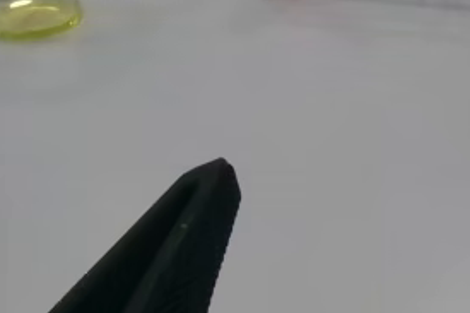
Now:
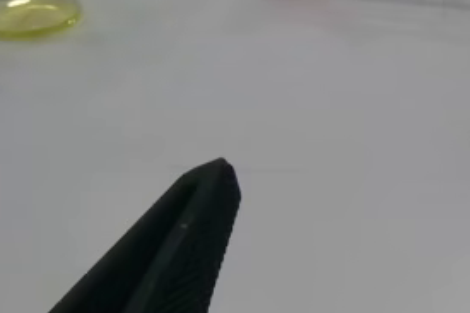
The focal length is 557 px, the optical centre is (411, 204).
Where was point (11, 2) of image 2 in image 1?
[12, 3]
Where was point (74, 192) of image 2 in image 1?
[76, 192]
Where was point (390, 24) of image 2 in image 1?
[390, 25]
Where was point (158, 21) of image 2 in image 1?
[159, 22]
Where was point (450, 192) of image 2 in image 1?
[450, 192]
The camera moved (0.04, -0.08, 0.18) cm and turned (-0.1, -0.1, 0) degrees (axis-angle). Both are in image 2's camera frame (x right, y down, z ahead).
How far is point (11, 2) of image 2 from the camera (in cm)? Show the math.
Match in image 1: (12, 3)
Lens distortion: too large to triangulate
Depth by eye ≈ 38.7 cm
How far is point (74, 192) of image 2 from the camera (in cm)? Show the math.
Match in image 1: (76, 192)
Lens distortion: small
With the camera's turn undone = (76, 192) rotated by (0.1, 0.1, 0) degrees = (77, 191)
Parallax in x = 77 - 74 = 3 px, too small to triangulate
Depth by eye ≈ 30.4 cm
